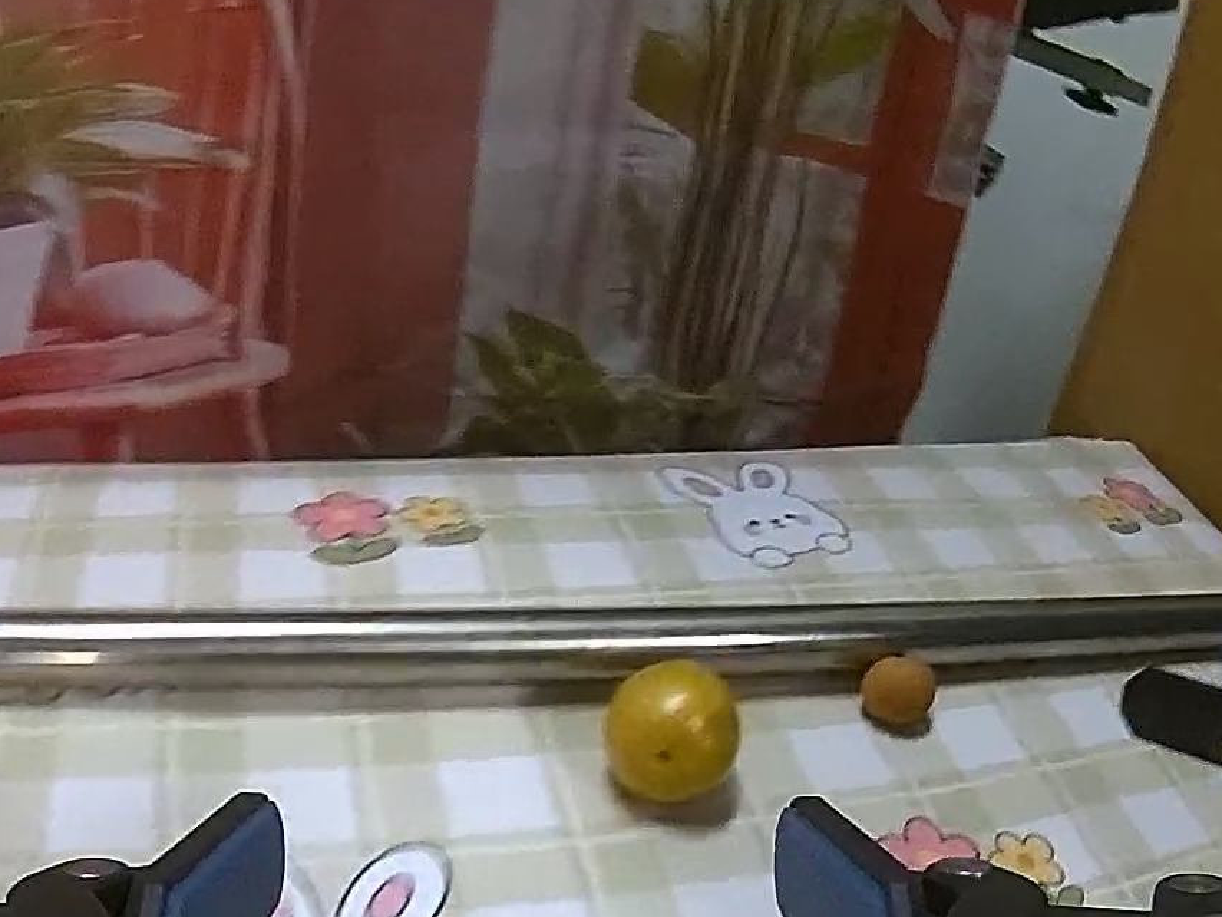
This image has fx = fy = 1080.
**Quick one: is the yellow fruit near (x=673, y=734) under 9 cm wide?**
Yes

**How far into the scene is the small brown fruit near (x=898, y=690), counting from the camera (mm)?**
I'd say 375 mm.

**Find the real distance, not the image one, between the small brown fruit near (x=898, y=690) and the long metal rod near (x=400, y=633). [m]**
It comes to 0.180 m.

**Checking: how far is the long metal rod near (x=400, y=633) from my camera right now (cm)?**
Depth: 35.8 cm.

